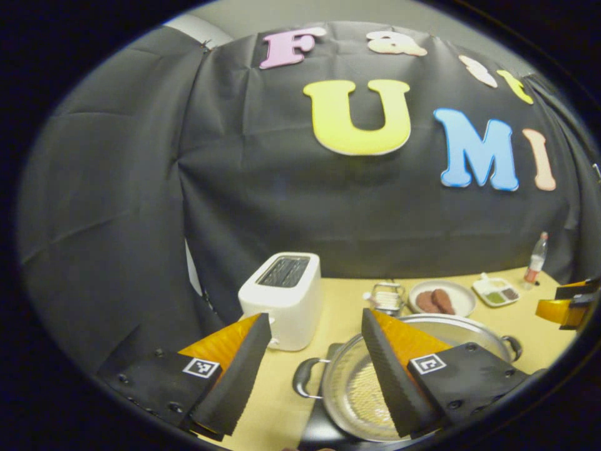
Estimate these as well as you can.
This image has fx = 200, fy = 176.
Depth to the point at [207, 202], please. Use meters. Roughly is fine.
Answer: about 0.71 m
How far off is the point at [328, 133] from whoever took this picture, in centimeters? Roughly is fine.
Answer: about 56 cm
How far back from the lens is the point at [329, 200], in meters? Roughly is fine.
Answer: about 0.62 m
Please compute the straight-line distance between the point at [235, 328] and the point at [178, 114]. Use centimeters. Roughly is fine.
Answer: about 87 cm
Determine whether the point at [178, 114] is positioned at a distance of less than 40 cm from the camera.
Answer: nope
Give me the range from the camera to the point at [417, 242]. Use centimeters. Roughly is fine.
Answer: about 59 cm
